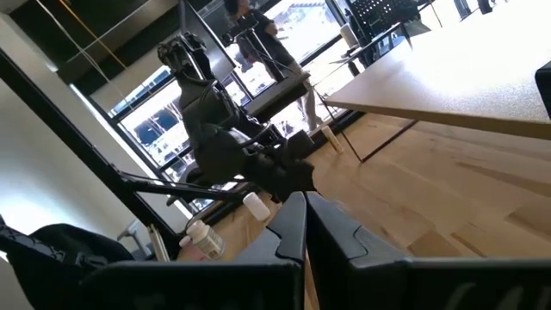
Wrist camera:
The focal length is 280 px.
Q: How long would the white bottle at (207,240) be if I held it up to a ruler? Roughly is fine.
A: 9 centimeters
